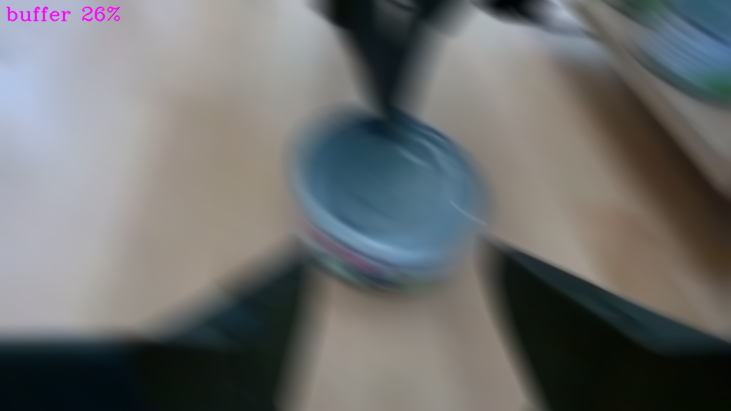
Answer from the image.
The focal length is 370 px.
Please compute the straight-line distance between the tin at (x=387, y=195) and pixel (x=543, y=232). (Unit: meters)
0.108m.
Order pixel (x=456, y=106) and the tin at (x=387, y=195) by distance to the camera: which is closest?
The tin at (x=387, y=195).
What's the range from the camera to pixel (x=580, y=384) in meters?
0.069m.
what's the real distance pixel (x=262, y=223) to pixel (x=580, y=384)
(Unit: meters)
0.157m.
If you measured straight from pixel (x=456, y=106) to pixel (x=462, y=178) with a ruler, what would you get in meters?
0.117m.
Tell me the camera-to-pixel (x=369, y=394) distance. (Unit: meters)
0.153m.
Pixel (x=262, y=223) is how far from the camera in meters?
0.192m.
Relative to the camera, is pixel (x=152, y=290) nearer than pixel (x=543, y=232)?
Yes.
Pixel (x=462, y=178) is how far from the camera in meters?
0.177m.
